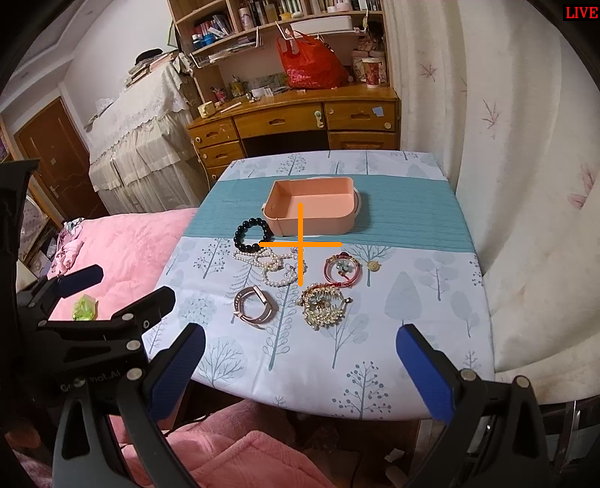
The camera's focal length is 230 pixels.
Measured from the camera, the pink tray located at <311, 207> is 49.9 cm away.
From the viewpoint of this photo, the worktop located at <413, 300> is 32.7 cm away.
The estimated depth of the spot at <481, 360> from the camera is 23.8 cm.
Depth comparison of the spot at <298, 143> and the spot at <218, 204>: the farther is the spot at <298, 143>.
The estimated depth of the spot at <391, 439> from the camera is 64.2 cm.
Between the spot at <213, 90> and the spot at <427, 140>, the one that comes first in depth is the spot at <427, 140>.
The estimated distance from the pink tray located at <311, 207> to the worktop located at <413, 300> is 29.2 cm.
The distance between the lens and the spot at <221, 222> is 53.7 cm.
